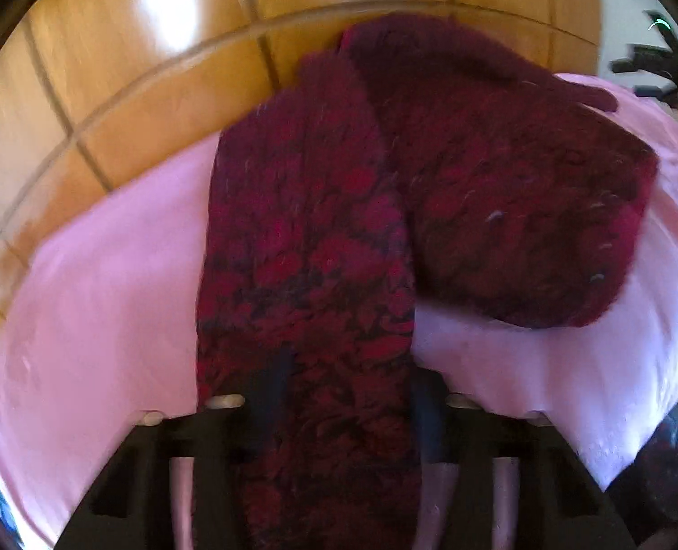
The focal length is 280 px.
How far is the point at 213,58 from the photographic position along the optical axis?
0.343 m

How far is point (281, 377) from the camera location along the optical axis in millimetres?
96

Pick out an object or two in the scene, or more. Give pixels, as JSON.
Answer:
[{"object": "dark red knitted sweater", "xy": [480, 170]}, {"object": "glossy wooden wall", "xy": [142, 70]}, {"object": "pink sheet", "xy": [101, 287]}]

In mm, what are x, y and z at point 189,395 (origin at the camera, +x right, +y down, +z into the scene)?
(-92, 73, 140)

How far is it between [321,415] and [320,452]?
16 mm

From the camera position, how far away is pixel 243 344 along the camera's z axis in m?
0.136

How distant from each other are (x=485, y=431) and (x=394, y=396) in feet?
0.135

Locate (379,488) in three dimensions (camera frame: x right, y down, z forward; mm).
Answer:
(14, 77, 78)

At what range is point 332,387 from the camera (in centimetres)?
10.6

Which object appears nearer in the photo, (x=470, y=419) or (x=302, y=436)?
(x=470, y=419)

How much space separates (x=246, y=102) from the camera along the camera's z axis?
1.405 ft

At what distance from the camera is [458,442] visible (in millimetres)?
62

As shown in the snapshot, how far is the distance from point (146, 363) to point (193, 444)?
0.448 feet

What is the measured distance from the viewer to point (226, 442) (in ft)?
0.199

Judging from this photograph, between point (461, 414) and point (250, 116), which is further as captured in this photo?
point (250, 116)

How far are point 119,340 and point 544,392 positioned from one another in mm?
294

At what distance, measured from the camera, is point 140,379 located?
0.492 ft
